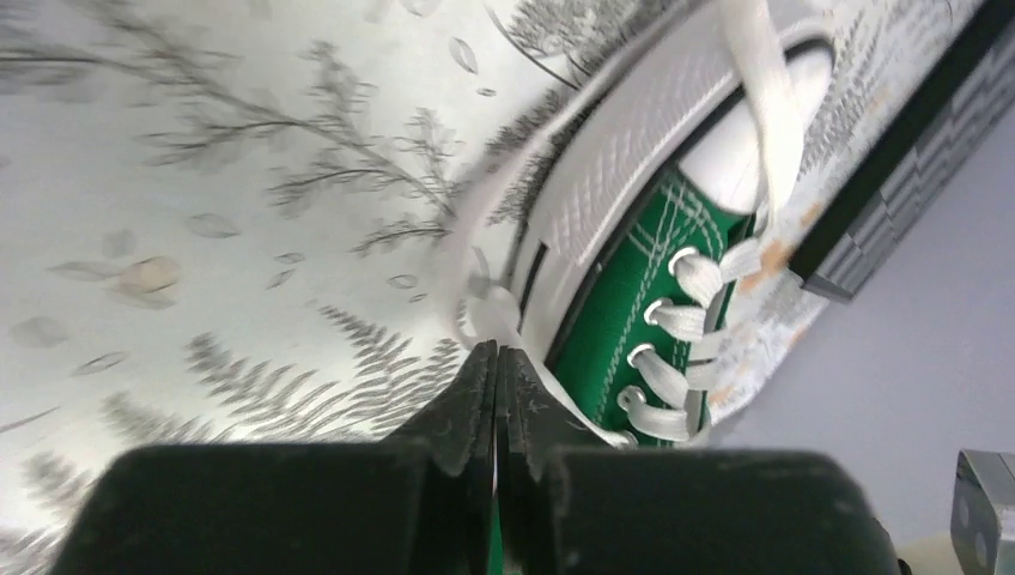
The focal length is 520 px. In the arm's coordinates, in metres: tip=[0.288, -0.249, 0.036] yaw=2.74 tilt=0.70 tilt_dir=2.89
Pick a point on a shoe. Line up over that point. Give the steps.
Shoe: at (664, 194)
Going straight down, the gripper lands at: (464, 321)
Error right in the image ≈ 0.045 m
Error up in the image ≈ 0.043 m
Image right, in the arm's axes = (cos(yaw), sin(yaw)) = (cos(2.74), sin(2.74)) = (-0.920, 0.391)
Image up, in the arm's axes = (-sin(yaw), cos(yaw)) = (-0.391, -0.920)
Move = error right × image right + error up × image up = 0.045 × (-0.920, 0.391) + 0.043 × (-0.391, -0.920) = (-0.058, -0.022) m
New position = tip + move = (0.288, -0.249) + (-0.058, -0.022) = (0.230, -0.271) m
Distance to move = √((-0.058)² + (-0.022)²) = 0.062 m
Lined up already (within 0.02 m)? 0.062 ≥ 0.02, so no
